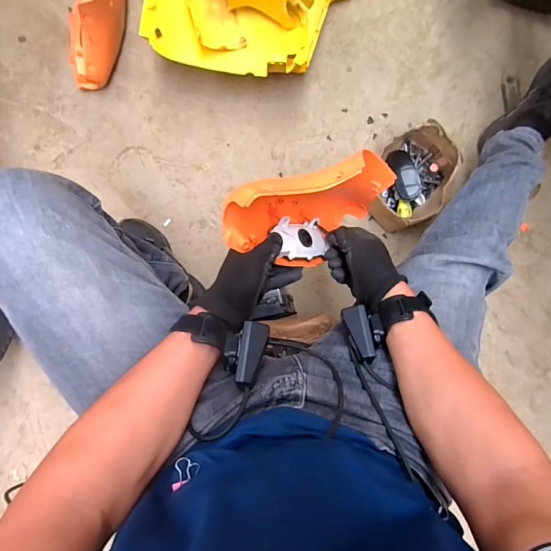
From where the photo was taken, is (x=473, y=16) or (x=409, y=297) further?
(x=473, y=16)

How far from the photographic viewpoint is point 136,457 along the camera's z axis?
293 mm

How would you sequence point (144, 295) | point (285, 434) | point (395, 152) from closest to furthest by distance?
point (285, 434) → point (144, 295) → point (395, 152)

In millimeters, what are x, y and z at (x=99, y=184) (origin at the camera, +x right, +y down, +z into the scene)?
(-403, -208, 805)

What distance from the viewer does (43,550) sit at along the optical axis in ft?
0.734

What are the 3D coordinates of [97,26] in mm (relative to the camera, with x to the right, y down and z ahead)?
(-367, -515, 726)

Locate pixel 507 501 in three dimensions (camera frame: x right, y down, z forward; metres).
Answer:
(0.179, 0.175, 0.272)

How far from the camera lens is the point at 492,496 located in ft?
0.929

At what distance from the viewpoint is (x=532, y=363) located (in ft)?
2.735

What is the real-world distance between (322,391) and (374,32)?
2.888 feet

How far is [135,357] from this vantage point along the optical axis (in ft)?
1.181

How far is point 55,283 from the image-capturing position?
332 mm

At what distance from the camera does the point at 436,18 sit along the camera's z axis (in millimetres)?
856

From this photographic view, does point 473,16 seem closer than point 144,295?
No

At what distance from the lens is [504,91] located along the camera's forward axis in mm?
855

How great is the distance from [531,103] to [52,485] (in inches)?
38.05

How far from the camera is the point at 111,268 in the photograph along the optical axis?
36.5 centimetres

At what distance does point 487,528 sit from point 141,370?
314 millimetres

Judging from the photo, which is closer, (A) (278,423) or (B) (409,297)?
(A) (278,423)

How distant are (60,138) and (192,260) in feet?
1.373

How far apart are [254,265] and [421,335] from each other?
202 mm

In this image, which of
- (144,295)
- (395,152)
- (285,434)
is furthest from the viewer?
(395,152)

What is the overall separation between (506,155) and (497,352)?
45.0 centimetres
